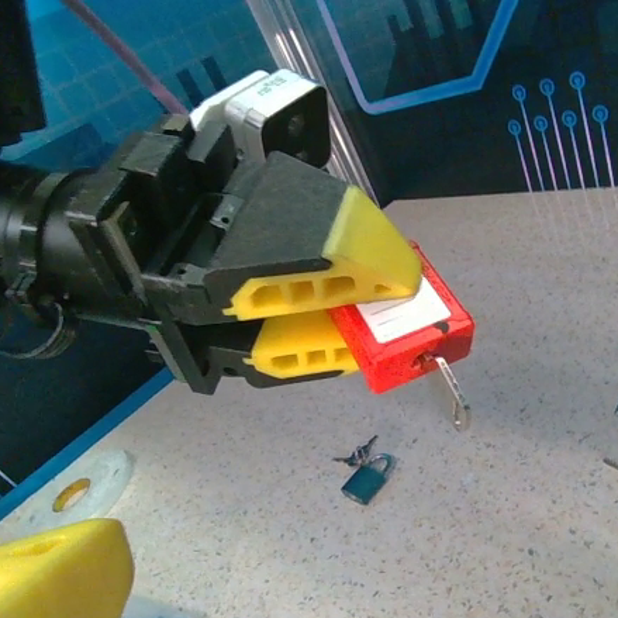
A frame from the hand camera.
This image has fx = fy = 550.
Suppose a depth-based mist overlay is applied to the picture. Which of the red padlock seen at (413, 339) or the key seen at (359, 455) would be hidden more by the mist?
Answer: The key.
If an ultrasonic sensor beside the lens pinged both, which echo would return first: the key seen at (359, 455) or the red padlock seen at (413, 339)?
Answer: The red padlock.
